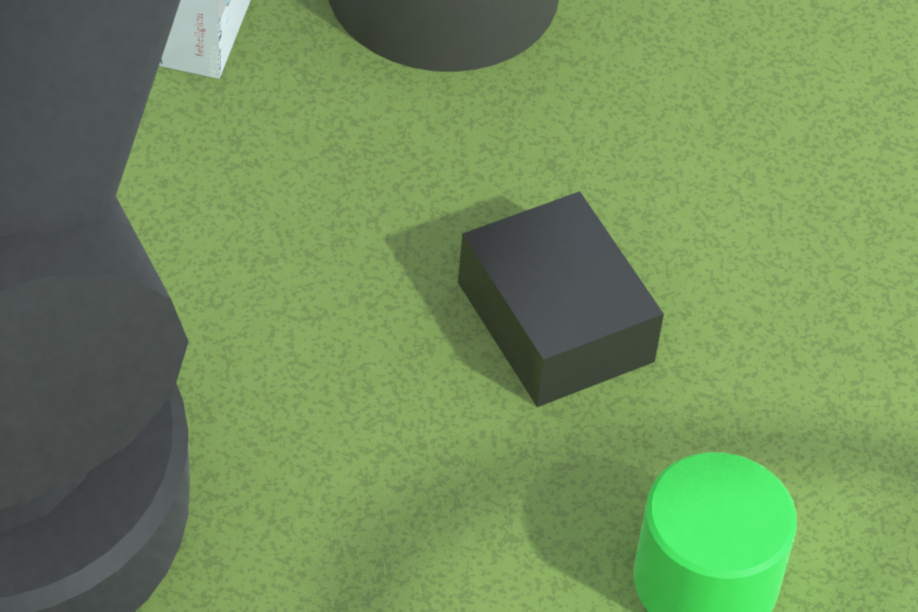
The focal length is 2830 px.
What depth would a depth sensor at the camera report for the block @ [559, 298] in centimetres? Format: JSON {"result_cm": 81.0}
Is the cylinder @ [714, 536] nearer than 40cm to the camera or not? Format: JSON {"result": false}
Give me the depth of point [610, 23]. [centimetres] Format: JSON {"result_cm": 90.9}
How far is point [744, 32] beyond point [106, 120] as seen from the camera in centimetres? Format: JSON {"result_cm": 27.5}
